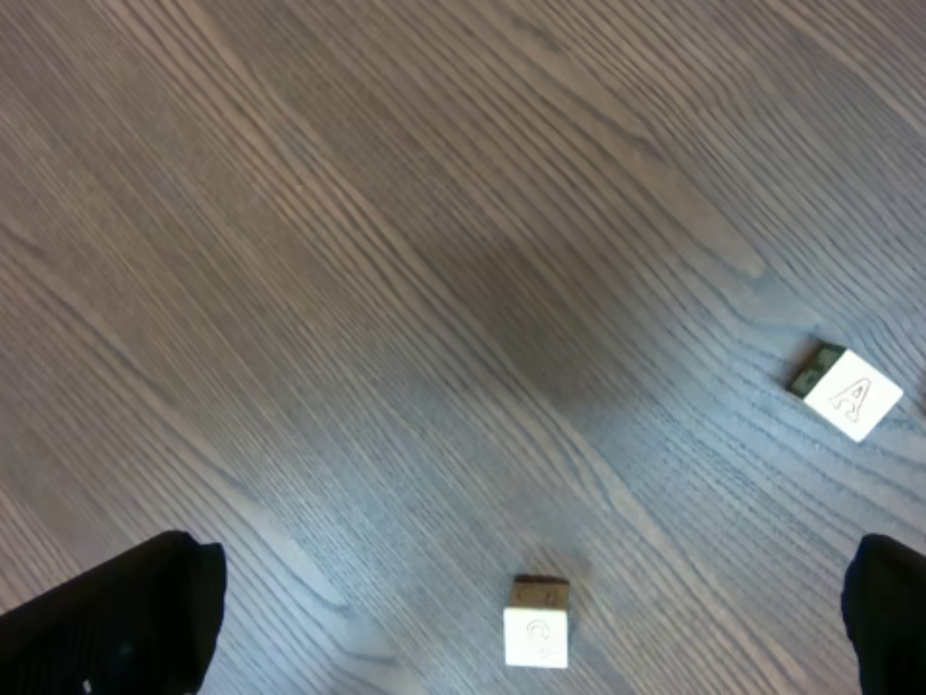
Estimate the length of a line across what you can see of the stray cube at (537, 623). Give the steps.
Real size ≈ 3.0 cm
Edge pixels: (504, 622), (565, 624)
Size in the image = √((565 - 504)² + (624 - 622)²) = 61 px
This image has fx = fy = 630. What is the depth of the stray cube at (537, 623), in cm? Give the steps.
Depth = focal length · real size / size in the image = 630 · 3.0 / 61 = 31.0 cm
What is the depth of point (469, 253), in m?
0.318
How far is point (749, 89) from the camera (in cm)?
29.1
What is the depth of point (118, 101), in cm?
34.1
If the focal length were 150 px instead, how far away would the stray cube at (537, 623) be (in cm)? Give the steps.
Depth = focal length · real size / size in the image = 150 · 3.0 / 61 = 7.4 cm
